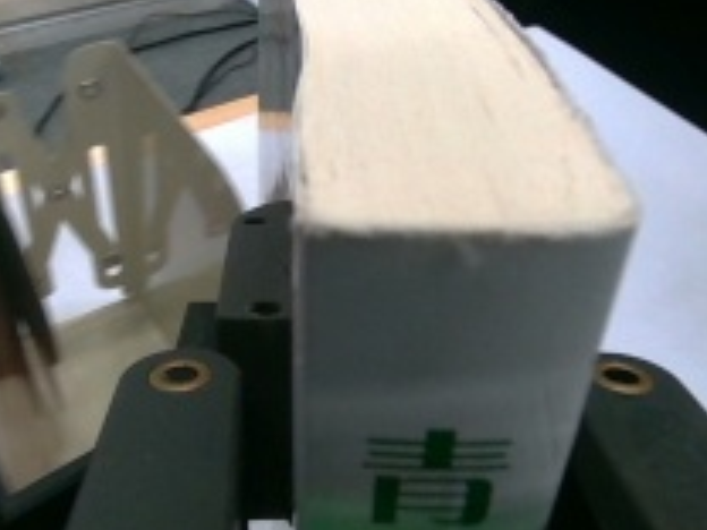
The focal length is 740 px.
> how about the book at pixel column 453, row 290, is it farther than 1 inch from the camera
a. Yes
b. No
a
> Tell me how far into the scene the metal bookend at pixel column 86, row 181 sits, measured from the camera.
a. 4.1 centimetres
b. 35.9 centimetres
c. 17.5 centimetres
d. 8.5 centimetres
b
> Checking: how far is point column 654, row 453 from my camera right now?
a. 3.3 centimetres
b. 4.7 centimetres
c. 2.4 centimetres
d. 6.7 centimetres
d
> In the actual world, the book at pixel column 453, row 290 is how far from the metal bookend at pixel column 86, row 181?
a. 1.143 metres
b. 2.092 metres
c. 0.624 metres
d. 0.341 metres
d
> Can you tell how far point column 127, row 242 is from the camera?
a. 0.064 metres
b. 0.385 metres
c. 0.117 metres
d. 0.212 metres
b
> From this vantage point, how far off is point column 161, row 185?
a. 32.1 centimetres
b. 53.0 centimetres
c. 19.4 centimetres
a
